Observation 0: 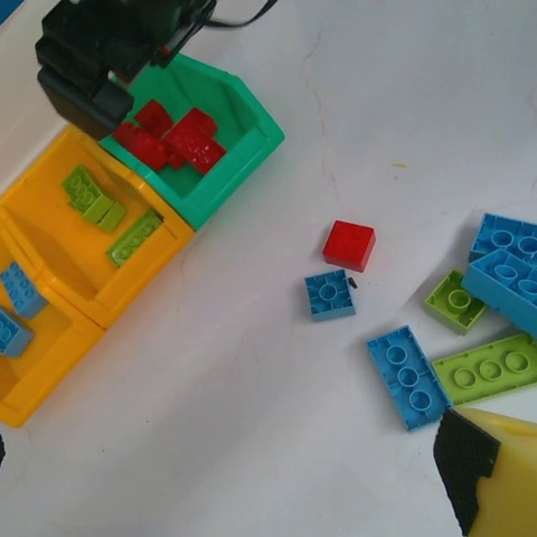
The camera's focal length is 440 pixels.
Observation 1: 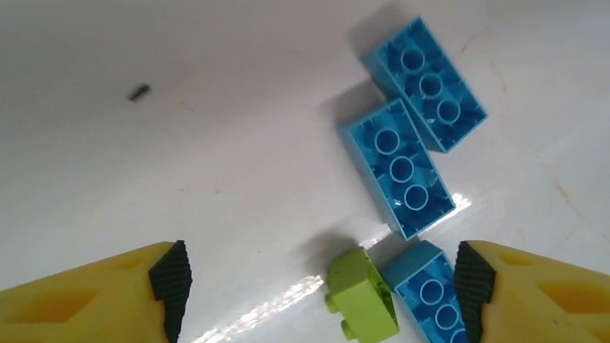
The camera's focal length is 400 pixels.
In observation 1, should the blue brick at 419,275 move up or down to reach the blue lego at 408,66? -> up
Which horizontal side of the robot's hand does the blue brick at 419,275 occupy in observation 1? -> right
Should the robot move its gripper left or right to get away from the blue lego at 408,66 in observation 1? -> left
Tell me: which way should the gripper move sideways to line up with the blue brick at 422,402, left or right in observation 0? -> right
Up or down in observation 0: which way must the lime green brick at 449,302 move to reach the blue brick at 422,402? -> down
